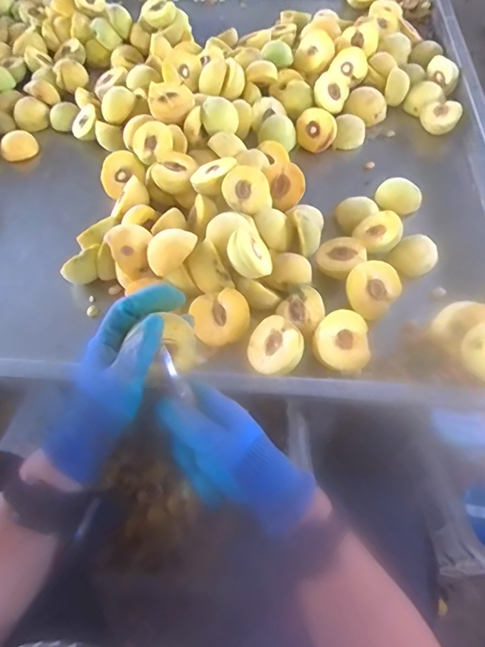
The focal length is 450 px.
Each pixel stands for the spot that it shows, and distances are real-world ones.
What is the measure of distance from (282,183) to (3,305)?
44.8 centimetres

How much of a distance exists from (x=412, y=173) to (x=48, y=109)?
0.69m

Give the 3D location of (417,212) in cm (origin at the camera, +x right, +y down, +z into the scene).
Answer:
(27.6, -17.5, 71.9)

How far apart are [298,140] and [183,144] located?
20.7 centimetres

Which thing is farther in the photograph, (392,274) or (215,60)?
(215,60)

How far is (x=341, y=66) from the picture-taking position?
32.72 inches

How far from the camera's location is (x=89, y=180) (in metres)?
0.74

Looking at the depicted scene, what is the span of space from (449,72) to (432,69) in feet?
0.11

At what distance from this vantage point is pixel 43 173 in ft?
2.57

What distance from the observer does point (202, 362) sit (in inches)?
22.75

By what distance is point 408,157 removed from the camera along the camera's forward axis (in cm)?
78.8

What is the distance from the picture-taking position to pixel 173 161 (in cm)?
68.5

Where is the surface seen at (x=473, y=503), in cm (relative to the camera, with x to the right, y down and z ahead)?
(28.2, 21.9, 55.5)

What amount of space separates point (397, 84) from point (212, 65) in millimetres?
333

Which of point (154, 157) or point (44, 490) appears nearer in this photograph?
point (44, 490)

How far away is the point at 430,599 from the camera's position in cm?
75.2

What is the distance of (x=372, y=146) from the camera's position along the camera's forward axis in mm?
806

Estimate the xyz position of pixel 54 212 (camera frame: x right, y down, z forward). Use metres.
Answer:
(-0.302, -0.178, 0.728)

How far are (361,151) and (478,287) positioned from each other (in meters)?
0.33

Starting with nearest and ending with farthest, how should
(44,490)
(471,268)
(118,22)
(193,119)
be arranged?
1. (44,490)
2. (471,268)
3. (193,119)
4. (118,22)

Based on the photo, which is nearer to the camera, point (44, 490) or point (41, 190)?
point (44, 490)

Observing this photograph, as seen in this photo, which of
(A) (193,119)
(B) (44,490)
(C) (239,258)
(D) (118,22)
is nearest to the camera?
(B) (44,490)

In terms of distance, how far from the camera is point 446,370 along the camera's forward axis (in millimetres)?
530
